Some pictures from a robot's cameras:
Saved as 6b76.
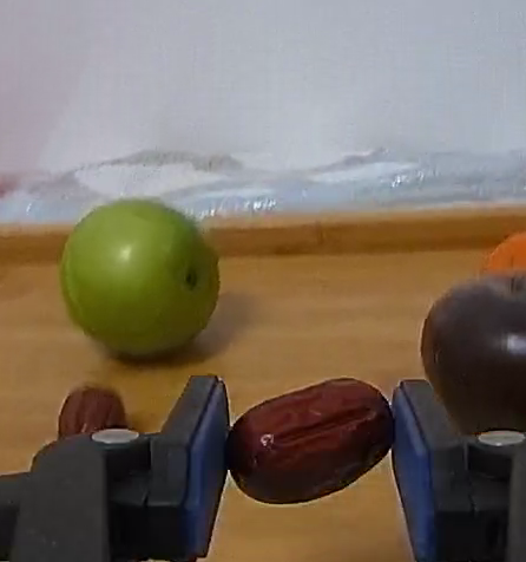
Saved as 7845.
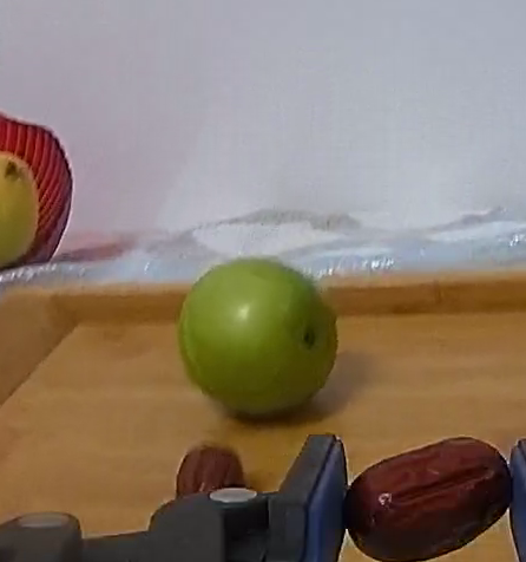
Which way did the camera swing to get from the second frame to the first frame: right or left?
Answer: Right
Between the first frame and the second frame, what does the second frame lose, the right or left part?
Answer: Right
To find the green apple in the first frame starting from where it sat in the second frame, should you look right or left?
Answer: Left
